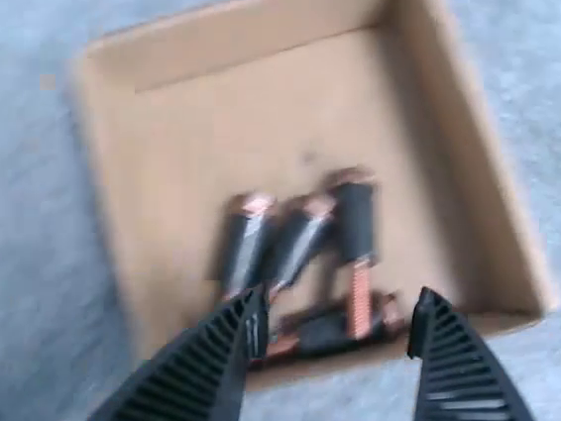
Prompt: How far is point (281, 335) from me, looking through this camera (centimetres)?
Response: 19.3

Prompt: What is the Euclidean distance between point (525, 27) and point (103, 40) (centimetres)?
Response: 20.5

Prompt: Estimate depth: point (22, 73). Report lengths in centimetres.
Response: 25.2

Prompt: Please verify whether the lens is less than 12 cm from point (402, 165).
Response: no

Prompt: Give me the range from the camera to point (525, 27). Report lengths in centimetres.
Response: 22.5

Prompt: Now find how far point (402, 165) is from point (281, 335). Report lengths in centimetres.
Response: 9.8

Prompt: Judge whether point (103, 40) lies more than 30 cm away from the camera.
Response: no

